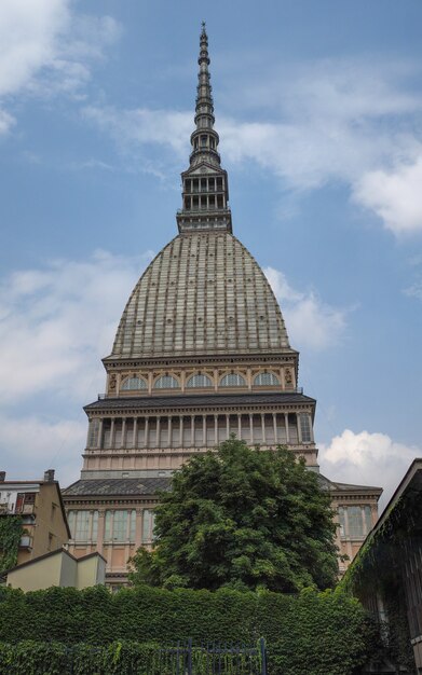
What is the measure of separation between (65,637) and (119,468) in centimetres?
5139

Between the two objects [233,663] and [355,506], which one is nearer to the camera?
[233,663]

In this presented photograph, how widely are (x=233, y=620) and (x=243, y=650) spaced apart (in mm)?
3373

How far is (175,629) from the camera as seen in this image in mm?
22906

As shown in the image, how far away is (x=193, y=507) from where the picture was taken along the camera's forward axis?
3303 cm

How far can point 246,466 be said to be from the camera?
33.4 meters

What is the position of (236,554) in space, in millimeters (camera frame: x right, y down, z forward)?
(1155, 9701, 29719)

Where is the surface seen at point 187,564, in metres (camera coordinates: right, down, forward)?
(-1.11, 10.61, 31.12)

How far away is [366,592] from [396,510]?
334 inches

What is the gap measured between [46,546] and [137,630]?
64.8ft

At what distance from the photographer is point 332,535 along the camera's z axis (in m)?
35.1

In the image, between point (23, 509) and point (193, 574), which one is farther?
point (23, 509)

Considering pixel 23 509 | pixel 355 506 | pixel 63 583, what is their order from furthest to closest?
1. pixel 355 506
2. pixel 23 509
3. pixel 63 583

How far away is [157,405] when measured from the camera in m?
76.3

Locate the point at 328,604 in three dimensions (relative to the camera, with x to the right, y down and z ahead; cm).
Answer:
(414, 940, 2344)

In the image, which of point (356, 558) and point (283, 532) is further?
point (283, 532)

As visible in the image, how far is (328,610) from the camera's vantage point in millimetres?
23266

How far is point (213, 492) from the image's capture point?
3359 centimetres

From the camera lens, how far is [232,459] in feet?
112

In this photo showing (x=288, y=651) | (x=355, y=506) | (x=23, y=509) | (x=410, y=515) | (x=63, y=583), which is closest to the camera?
(x=410, y=515)

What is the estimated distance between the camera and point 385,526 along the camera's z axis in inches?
823

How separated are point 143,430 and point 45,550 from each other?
1410 inches

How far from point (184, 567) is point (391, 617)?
37.6ft
